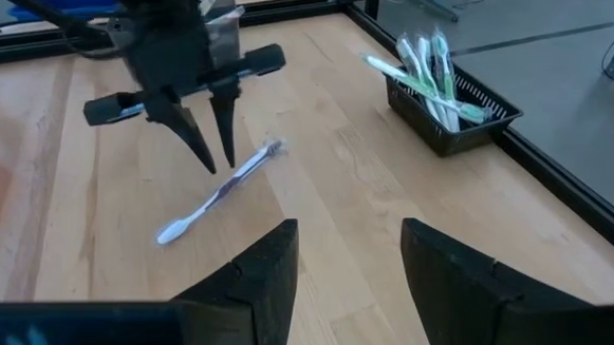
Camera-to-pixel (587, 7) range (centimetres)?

301.2

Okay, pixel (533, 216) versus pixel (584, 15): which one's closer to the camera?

pixel (533, 216)

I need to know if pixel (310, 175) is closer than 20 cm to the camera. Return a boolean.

False

